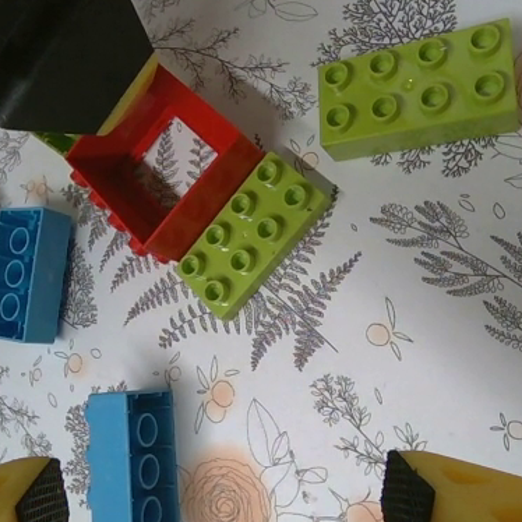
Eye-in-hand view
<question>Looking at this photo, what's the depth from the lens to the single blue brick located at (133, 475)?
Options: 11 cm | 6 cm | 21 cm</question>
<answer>21 cm</answer>
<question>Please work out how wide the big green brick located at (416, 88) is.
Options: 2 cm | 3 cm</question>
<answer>3 cm</answer>
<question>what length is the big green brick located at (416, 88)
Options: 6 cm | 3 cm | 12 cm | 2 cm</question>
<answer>6 cm</answer>
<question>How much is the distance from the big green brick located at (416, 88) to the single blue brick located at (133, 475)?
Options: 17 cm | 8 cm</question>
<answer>17 cm</answer>
